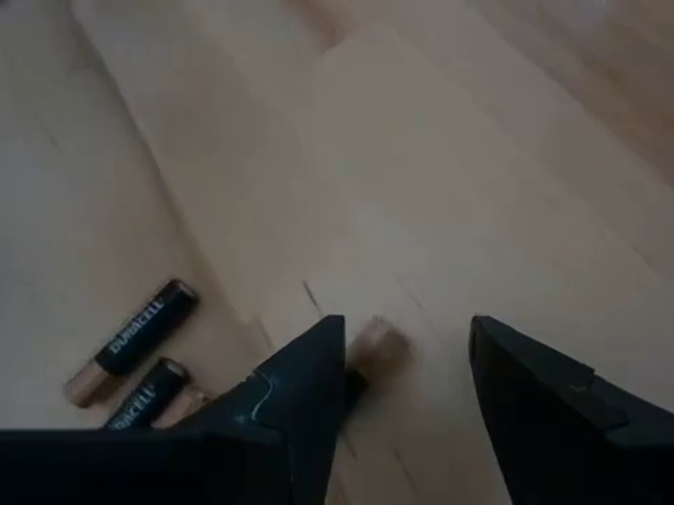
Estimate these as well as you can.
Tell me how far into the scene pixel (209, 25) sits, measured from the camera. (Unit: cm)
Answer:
17.7 cm.
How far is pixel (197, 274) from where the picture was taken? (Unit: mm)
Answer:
141 mm.
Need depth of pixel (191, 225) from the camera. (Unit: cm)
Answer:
14.8 cm.
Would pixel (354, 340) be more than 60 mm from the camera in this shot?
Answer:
Yes.
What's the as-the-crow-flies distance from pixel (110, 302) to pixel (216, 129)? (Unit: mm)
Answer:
66 mm.
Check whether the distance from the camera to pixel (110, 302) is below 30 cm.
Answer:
Yes.
